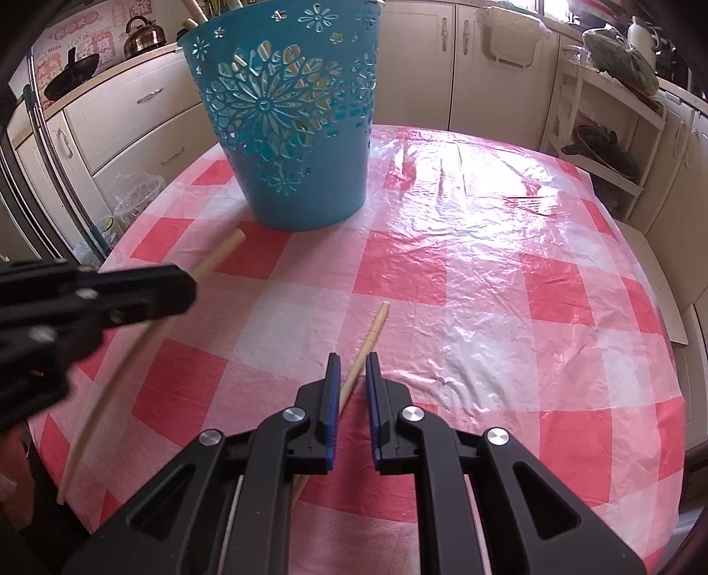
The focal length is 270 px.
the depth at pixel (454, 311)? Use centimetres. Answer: I'd say 14.6 centimetres.
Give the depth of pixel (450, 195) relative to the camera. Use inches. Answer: That's 8.4 inches.
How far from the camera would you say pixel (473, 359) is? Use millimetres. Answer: 127 millimetres from the camera.
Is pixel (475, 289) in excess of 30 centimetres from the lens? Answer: no
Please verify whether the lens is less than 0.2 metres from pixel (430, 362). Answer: yes
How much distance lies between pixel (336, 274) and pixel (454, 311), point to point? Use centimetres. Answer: Around 7.4 centimetres, point to point.
